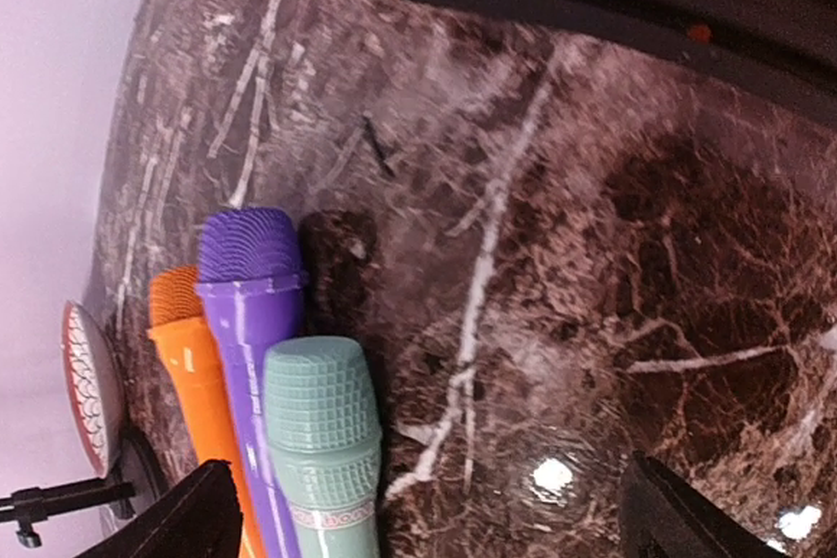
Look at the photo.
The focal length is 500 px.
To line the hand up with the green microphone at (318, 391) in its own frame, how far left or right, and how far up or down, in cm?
Move 3.8 cm to the left and 2.8 cm down.
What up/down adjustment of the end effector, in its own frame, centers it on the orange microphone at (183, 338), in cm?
Move the gripper 5.3 cm down.
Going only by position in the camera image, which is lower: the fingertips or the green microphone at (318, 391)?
In the camera image, the fingertips appear lower than the green microphone at (318, 391).
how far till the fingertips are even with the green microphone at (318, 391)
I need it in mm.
61 mm along the approach axis.
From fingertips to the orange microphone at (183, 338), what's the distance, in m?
Something like 0.180 m.
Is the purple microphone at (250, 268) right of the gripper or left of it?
Pretty sure it's left.
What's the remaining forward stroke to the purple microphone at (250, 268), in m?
Approx. 0.098 m.
